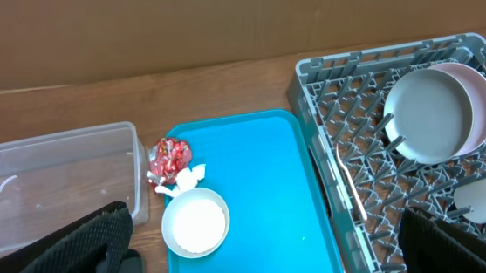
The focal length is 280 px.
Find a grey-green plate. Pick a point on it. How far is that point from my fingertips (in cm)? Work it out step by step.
Where the fingertips would meet: at (263, 217), depth ≈ 9.5 cm
Grey-green plate: at (427, 101), depth ≈ 56.0 cm
Forward = object depth - fingertip depth = 56.0 - 9.5 = 46.5 cm
Right of the fingertips ≈ 32.1 cm
Down from the fingertips ≈ -6.4 cm
Straight-line distance = √(forward² + right² + down²) = √(46.5² + 32.1² + (-6.4)²) = 56.9 cm
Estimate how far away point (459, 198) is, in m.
0.55
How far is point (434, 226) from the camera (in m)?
0.08
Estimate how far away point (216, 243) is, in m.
0.51
